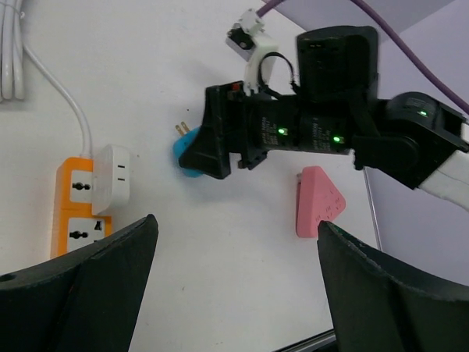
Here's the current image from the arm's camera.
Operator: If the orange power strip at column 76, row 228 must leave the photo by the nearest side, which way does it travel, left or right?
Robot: Left
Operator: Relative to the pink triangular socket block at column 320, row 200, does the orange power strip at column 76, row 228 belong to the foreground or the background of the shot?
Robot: The foreground
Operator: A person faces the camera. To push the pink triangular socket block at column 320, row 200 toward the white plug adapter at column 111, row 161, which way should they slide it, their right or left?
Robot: Right
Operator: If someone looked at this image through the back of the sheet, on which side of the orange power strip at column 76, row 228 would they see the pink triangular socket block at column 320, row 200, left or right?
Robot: Left
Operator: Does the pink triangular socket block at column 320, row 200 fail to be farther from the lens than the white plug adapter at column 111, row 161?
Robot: No
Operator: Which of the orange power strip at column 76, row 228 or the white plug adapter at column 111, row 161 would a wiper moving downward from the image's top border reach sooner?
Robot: The white plug adapter
